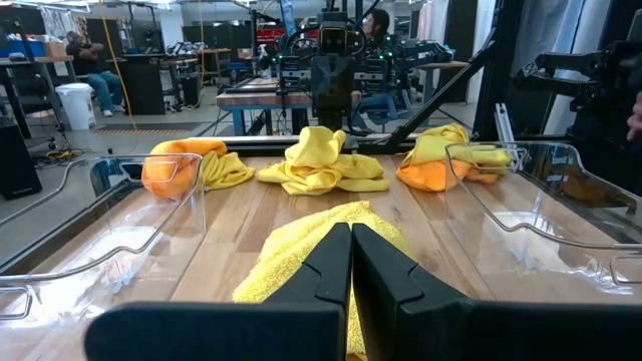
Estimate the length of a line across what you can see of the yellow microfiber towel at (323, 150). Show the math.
Real span ≈ 11.2 cm
Opposite edges: (323, 127), (323, 193)
Span in pixels = 193 − 127 = 66 px
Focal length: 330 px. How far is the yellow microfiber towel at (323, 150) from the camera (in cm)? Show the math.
Depth = focal length × real span ÷ span in pixels = 330 × 11.2 ÷ 66 = 56.0 cm
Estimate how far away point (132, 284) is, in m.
0.356
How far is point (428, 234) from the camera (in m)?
0.439
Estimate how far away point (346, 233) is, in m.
0.094
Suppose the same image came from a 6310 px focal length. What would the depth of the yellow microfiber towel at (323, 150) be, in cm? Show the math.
Depth = focal length × real span ÷ span in pixels = 6310 × 11.2 ÷ 66 = 1070.8 cm
